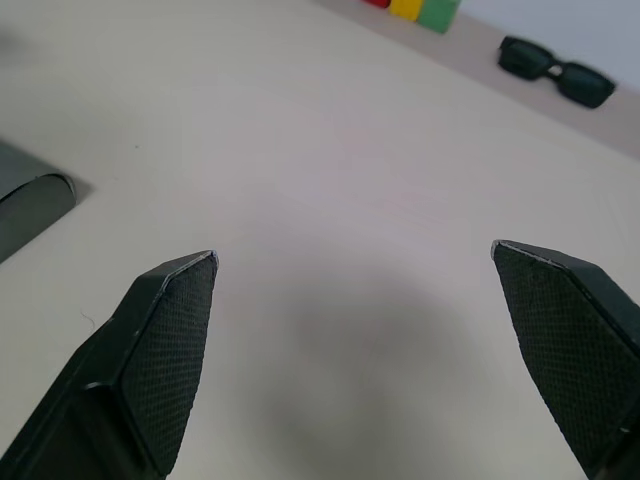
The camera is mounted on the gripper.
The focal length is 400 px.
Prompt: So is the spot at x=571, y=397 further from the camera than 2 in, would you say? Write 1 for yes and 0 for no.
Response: 1

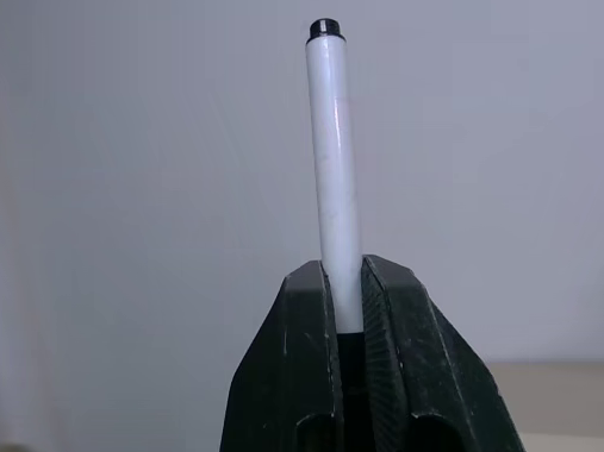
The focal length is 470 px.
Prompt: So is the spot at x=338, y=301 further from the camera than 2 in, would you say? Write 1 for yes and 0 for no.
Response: 1

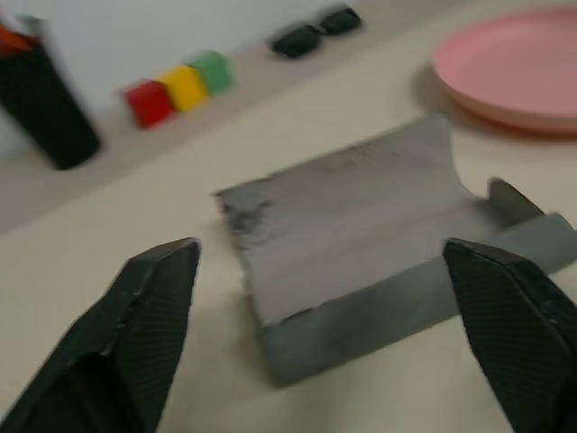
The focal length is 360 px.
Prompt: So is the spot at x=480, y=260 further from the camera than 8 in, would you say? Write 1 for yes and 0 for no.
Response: 0

